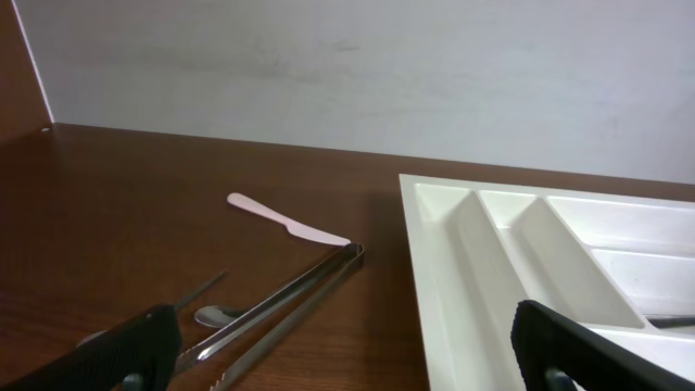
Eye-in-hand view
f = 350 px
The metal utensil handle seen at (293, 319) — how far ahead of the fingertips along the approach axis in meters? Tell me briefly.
Looks like 0.149 metres.
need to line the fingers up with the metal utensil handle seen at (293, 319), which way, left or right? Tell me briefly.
My answer: left.
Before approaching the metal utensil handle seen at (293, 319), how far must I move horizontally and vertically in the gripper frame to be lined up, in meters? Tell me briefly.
Move the gripper 0.046 metres left and 0.151 metres down.
